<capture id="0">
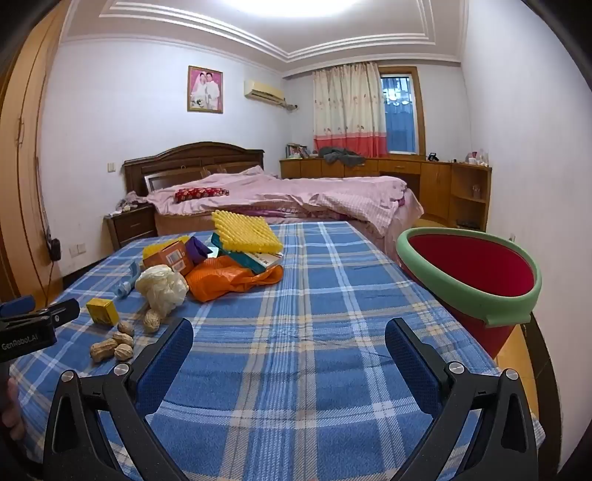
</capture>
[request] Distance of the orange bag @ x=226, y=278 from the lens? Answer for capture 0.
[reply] The orange bag @ x=226, y=278 sits about 239 millimetres away.
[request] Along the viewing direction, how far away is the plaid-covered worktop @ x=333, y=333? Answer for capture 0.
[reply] The depth is 178 millimetres.
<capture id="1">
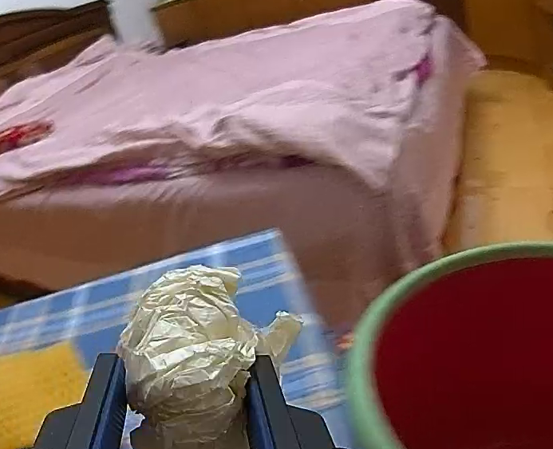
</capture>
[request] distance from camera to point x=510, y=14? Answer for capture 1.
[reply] About 2416 millimetres.
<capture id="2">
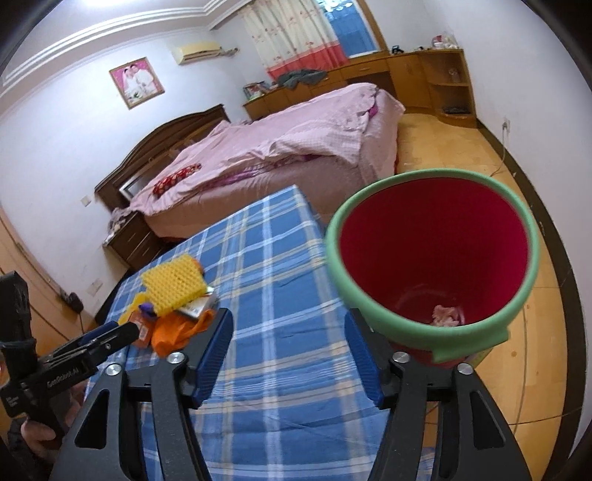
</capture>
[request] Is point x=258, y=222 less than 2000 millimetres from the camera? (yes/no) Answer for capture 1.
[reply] Yes
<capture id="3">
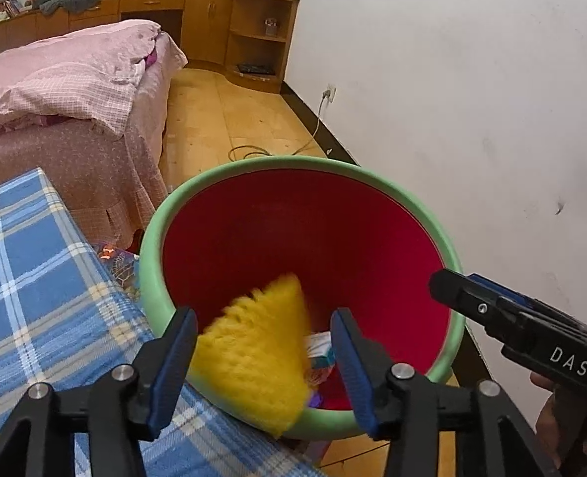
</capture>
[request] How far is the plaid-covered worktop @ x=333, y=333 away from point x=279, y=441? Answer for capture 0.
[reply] ~101 millimetres
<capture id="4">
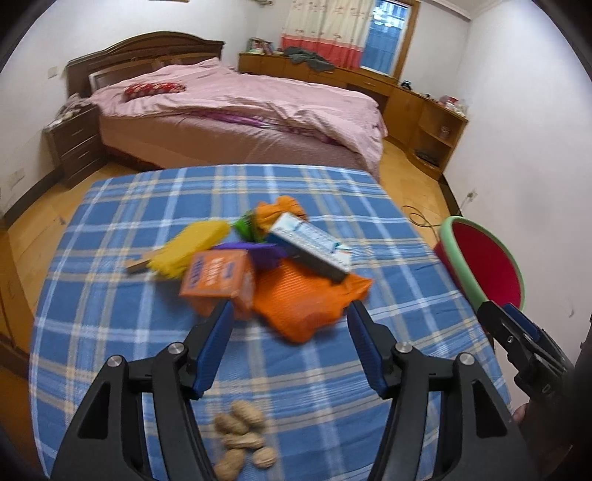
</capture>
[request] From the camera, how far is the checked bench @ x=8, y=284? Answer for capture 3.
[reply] Approximately 148 millimetres.
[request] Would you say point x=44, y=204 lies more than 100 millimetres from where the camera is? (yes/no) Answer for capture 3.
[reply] Yes
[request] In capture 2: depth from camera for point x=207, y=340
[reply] Close to 87 millimetres.
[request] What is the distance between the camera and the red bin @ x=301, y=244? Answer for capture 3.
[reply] It's 338 millimetres away.
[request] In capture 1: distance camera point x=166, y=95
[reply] About 1561 millimetres.
